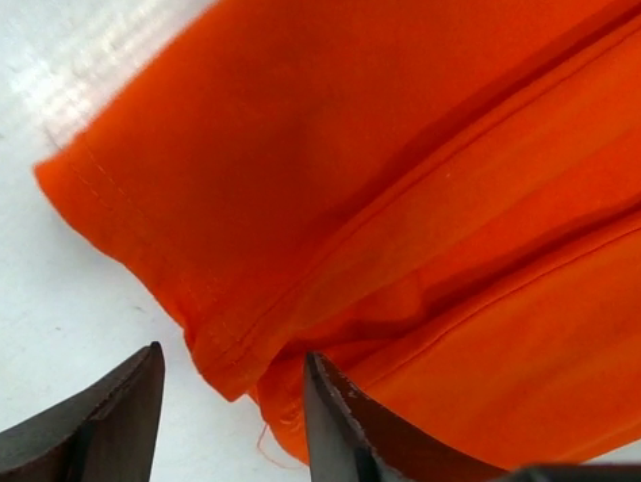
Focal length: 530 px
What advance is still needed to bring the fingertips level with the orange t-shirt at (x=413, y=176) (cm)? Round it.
The orange t-shirt at (x=413, y=176) is 4 cm ahead.
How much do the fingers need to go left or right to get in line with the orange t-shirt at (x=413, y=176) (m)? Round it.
0.05 m right or so.
